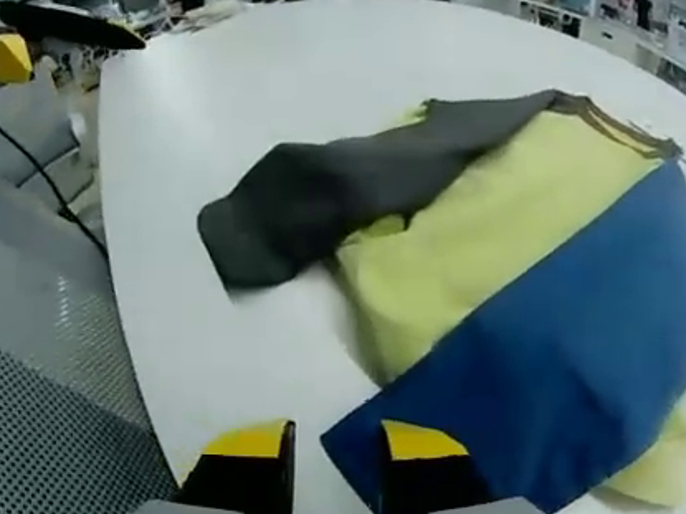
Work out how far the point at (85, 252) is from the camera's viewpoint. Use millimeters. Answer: 214 mm.
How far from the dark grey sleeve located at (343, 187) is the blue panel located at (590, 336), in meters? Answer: 0.146 m.
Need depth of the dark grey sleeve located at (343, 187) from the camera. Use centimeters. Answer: 18.9 cm.
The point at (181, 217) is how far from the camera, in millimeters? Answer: 239 mm.
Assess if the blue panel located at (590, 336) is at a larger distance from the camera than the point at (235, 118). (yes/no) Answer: No.
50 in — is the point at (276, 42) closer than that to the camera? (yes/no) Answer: Yes.
